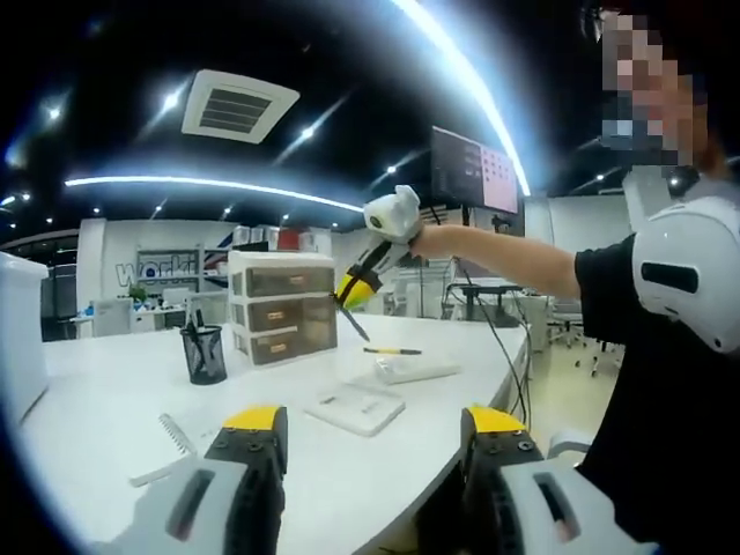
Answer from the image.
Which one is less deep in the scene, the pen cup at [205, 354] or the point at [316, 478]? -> The point at [316, 478].
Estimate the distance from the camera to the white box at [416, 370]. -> 0.39 m.
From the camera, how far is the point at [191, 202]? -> 3.49 m.
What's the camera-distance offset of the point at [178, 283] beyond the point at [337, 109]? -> 1.64 m.
